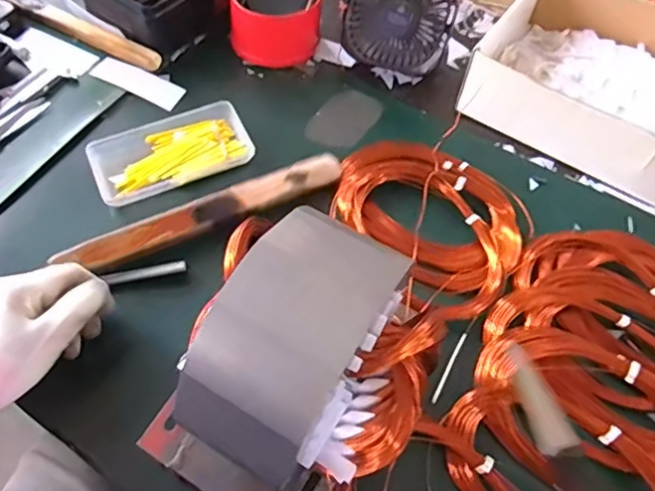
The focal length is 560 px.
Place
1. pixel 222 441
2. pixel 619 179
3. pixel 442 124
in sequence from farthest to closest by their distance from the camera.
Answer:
pixel 442 124 > pixel 619 179 > pixel 222 441

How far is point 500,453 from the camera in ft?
1.385

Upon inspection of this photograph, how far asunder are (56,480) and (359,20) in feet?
1.935

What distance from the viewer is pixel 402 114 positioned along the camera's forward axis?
2.026ft

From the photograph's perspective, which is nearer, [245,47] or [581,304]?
[581,304]

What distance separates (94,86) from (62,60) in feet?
0.180

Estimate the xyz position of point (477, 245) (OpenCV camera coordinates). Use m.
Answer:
(0.134, 0.000, 0.521)

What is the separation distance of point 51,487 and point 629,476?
53.3 cm

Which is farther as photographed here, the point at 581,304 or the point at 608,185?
the point at 608,185

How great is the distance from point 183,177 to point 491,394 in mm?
336

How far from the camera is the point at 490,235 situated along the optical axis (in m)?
0.512

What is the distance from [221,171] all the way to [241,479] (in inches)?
11.52

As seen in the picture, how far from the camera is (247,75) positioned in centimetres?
64.0

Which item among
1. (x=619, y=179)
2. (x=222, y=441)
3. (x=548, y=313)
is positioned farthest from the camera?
(x=619, y=179)

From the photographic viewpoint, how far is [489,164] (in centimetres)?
58.6

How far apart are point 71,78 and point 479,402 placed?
53.6 cm

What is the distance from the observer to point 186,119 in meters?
0.576

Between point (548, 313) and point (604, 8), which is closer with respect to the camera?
point (548, 313)

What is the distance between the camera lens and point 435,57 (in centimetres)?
62.8

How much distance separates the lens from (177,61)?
64.5 cm

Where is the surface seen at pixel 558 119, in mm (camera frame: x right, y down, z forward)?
(221, -122, 565)

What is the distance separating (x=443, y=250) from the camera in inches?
20.50

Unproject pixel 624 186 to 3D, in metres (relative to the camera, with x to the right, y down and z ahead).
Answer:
(0.279, -0.056, 0.559)
